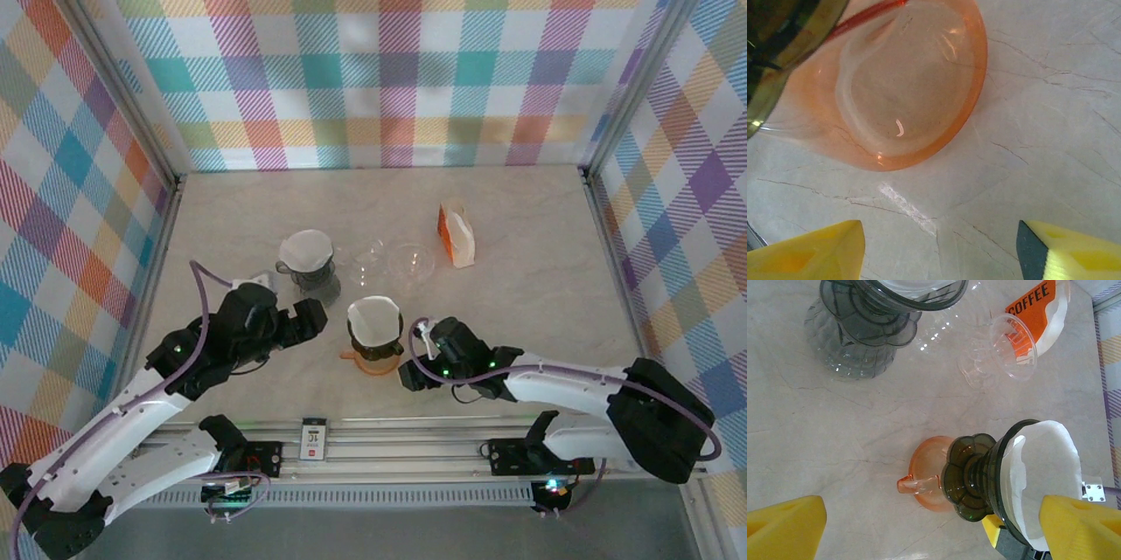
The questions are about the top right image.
Q: How far into the scene is the server at pixel 913,85, counting from the camera? Reply in plain English.
A: Seen from the camera, the server at pixel 913,85 lies at a depth of 13.8 centimeters.
Q: Given point 987,35 and point 1119,101, return the one closer to the camera. Reply in plain English.
A: Depth-wise, of point 987,35 and point 1119,101, the nearer is point 1119,101.
Q: Distance of point 874,29 relative to the server at pixel 913,85? Reply in plain English.
A: Point 874,29 lies at a distance from the server at pixel 913,85 of about 4.4 centimeters.
Q: Point 1035,4 is how far from point 987,35? Reply in plain English.
A: The distance of point 987,35 from point 1035,4 is about 2.5 centimeters.
Q: What depth does the camera see point 874,29 at? Reply in plain English.
A: The camera sees point 874,29 at a depth of 15.0 centimeters.
